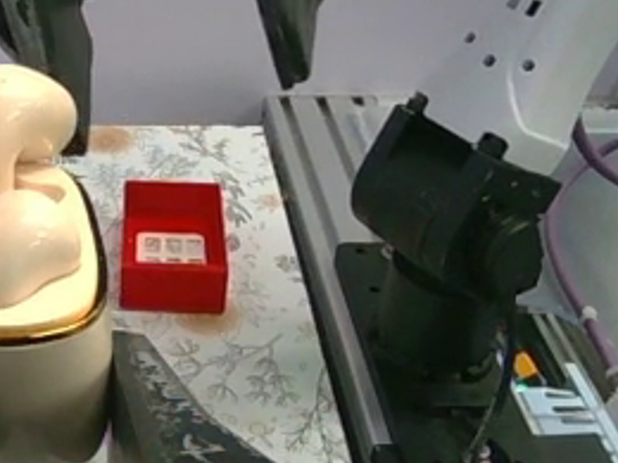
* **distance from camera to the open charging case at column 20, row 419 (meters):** 0.124
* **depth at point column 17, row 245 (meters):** 0.120
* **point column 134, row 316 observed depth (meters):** 0.619
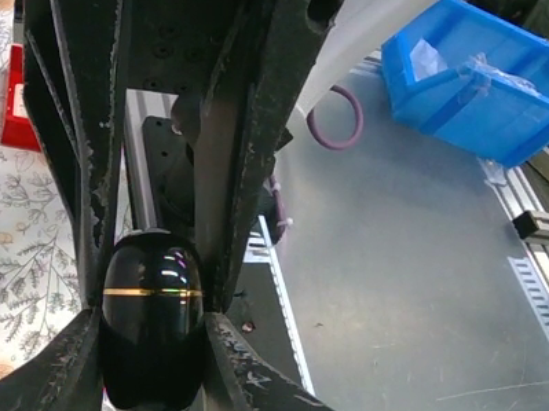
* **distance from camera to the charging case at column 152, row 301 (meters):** 0.119
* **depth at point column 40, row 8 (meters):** 0.151
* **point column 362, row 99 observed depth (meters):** 0.824
